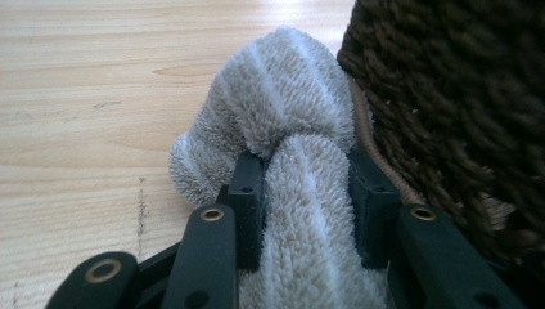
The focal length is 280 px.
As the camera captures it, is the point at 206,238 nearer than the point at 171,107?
Yes

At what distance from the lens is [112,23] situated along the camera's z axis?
0.205 m

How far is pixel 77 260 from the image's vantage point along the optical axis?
0.364ft

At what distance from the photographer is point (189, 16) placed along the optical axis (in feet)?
0.736

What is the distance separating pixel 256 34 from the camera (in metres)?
0.223

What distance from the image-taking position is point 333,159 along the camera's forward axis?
0.294 feet

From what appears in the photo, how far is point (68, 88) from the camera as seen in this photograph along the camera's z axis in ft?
0.534

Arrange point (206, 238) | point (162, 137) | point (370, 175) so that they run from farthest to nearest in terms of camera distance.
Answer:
point (162, 137) → point (370, 175) → point (206, 238)

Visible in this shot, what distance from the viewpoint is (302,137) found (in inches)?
3.59

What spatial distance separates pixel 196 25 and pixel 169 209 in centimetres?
15.6

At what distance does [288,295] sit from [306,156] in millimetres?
40

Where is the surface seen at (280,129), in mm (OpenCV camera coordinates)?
(3, -8, 92)

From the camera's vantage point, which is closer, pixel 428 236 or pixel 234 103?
pixel 428 236

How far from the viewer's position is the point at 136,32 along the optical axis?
0.202 metres

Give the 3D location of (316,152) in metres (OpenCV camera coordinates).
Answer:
(0.014, 0.000, 0.089)

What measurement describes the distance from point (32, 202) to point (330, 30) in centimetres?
23.7

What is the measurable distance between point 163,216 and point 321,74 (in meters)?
0.092
